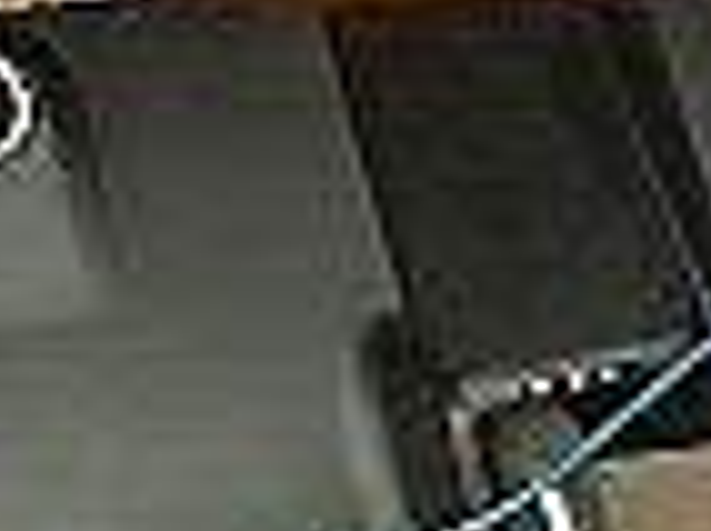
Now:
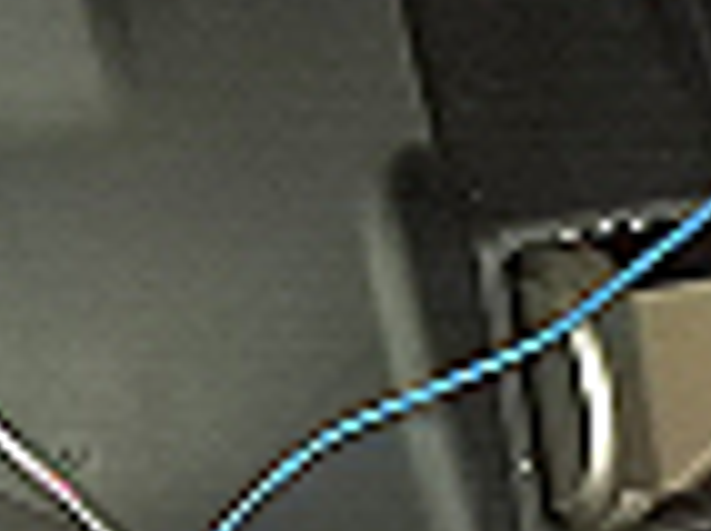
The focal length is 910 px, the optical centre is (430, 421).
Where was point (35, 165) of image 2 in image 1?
[23, 356]
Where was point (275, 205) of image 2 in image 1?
[253, 379]
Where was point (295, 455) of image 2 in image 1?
out of view
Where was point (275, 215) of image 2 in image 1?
[254, 388]
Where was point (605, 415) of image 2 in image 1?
out of view
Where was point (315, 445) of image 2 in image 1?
out of view
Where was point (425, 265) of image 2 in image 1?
[400, 428]
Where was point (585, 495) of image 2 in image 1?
out of view
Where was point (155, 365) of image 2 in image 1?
out of view
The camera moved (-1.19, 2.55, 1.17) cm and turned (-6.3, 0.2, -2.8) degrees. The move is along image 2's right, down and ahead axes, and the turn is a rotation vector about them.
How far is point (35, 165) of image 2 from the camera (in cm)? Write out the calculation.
Same point in image 1: (23, 356)
Lens distortion: small
Corrected for the turn = (23, 356) rotated by (6.3, -0.2, 2.8) degrees = (19, 234)
Disparity in y = 234 - 165 = 69 px
Pixels from centre = 234 - 421 = -187 px
Depth = (focal length * move down - pixels from centre * move ahead) / disparity = (910 * 2.55 - (-187) * 1.17) / 69 = (2320.5 - (-218.79)) / 69 = 2539.29 / 69 = 36.8 cm
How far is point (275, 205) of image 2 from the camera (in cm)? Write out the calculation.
Same point in image 1: (253, 379)
Lens distortion: small
Corrected for the turn = (253, 379) rotated by (6.3, -0.2, 2.8) degrees = (252, 269)
Disparity in y = 269 - 205 = 64 px
Pixels from centre = 269 - 421 = -152 px
Depth = (focal length * move down - pixels from centre * move ahead) / disparity = (910 * 2.55 - (-152) * 1.17) / 64 = (2320.5 - (-177.84)) / 64 = 2498.34 / 64 = 39.0 cm
